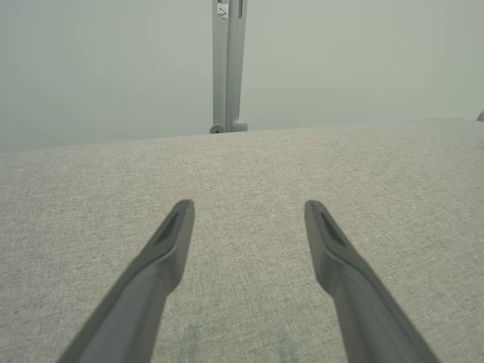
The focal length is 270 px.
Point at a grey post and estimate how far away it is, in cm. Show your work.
Pixel: (228, 65)
Opposite edges: (212, 66), (242, 66)
Size in pixels = 242 − 212 = 30 px
Actual size ≈ 6.9 cm
Distance from the camera = focal length × actual size / size in pixels = 270 × 6.9 / 30 = 62.1 cm
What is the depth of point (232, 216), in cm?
21.3
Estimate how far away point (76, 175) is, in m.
0.246
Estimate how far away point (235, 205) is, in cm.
22.4
